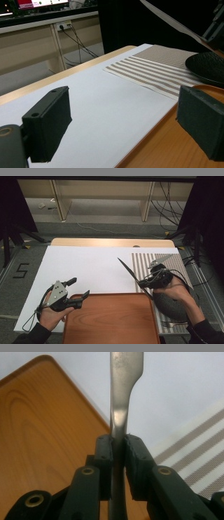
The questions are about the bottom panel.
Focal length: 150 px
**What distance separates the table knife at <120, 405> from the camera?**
0.08 metres

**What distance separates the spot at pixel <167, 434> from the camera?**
0.24 metres

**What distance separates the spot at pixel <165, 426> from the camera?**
0.24 metres

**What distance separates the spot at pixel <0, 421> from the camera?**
0.28 metres

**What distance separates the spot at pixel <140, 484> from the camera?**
0.07 metres

